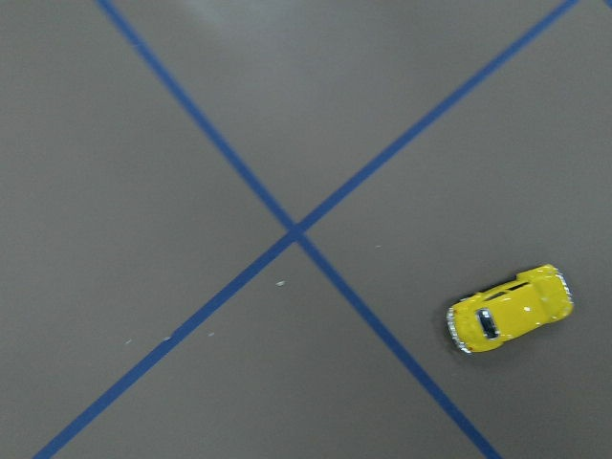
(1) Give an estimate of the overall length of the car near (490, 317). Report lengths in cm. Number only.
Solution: 11.4
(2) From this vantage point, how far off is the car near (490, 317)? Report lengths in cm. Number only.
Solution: 38.7
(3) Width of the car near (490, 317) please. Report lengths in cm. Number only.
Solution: 4.6
